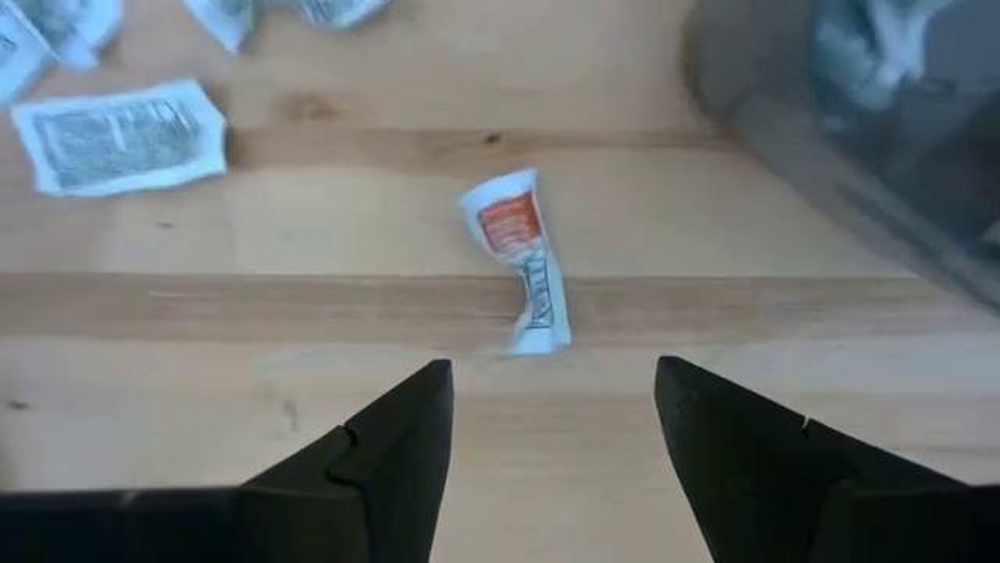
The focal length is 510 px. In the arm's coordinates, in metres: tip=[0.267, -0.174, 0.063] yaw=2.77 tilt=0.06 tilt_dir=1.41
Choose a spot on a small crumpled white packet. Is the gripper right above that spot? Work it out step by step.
Small crumpled white packet: pixel (516, 257)
Where the gripper would land: (532, 268)
Error right in the image ≈ -0.005 m
Error up in the image ≈ 0.005 m
Image right, in the arm's axes = (cos(yaw), sin(yaw)) = (cos(2.77), sin(2.77)) = (-0.932, 0.363)
Image up, in the arm's axes = (-sin(yaw), cos(yaw)) = (-0.363, -0.932)
Move = error right × image right + error up × image up = -0.005 × (-0.932, 0.363) + 0.005 × (-0.363, -0.932) = (0.003, -0.006) m
Goal = tip + move = (0.267, -0.174) + (0.003, -0.006) = (0.270, -0.180) m
Length of the move = √(0.003² + (-0.006)²) = 0.007 m
Lined up (within 0.02 m)? 0.007 < 0.02, so yes
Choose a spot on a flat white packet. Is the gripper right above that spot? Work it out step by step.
Flat white packet: pixel (121, 139)
Where the gripper would land: (532, 268)
Error right in the image ≈ -0.126 m
Error up in the image ≈ 0.043 m
Image right, in the arm's axes = (cos(yaw), sin(yaw)) = (cos(2.77), sin(2.77)) = (-0.932, 0.363)
Image up, in the arm's axes = (-sin(yaw), cos(yaw)) = (-0.363, -0.932)
Move = error right × image right + error up × image up = -0.126 × (-0.932, 0.363) + 0.043 × (-0.363, -0.932) = (0.102, -0.086) m
Goal = tip + move = (0.267, -0.174) + (0.102, -0.086) = (0.369, -0.260) m
Length of the move = √(0.102² + (-0.086)²) = 0.133 m
Lined up (within 0.02 m)? 0.133 ≥ 0.02, so no
